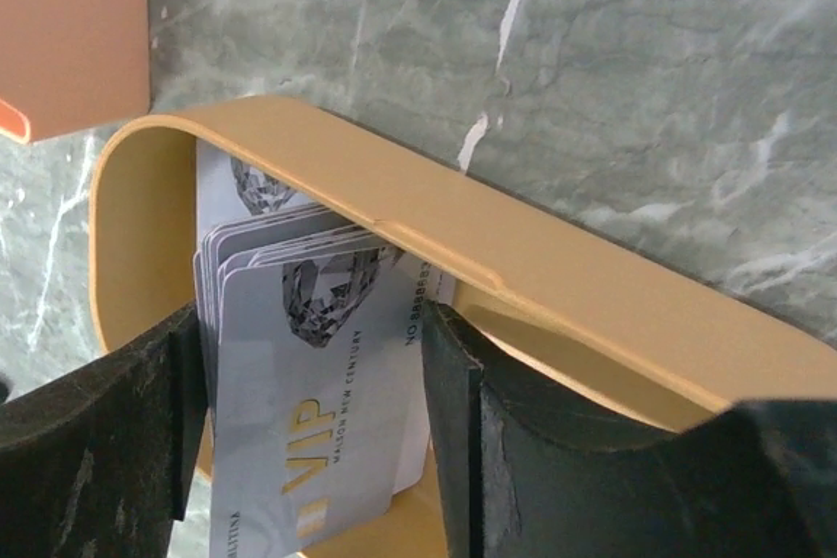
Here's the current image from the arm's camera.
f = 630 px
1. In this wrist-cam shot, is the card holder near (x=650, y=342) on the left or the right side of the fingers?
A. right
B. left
A.
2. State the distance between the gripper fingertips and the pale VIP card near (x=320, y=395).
0.018 m
